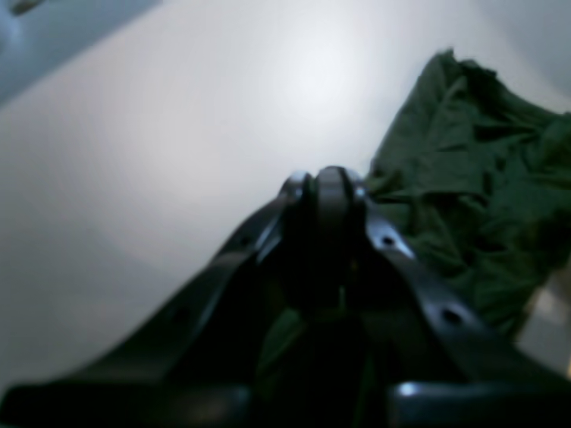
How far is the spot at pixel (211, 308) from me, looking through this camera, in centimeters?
6.5 cm
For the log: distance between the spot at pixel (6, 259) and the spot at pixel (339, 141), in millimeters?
296 mm
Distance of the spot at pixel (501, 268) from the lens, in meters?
0.279 m
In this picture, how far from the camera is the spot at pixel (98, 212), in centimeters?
28.9 cm
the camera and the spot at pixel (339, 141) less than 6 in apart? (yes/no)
no
